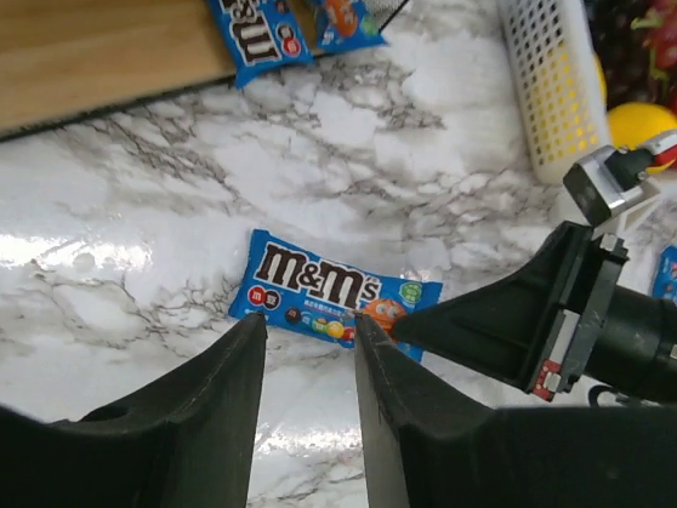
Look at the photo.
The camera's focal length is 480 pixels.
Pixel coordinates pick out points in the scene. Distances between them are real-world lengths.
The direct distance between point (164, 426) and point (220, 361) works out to 3.7 centimetres.
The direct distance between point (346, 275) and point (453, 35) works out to 27.5 centimetres.
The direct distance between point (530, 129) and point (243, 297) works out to 31.4 centimetres.
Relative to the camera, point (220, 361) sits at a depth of 10.2 centimetres.
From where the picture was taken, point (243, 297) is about 32.3 centimetres away.
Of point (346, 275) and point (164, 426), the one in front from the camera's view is point (164, 426).
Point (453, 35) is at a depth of 44.5 centimetres.
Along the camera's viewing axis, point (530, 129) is 45.1 centimetres out.
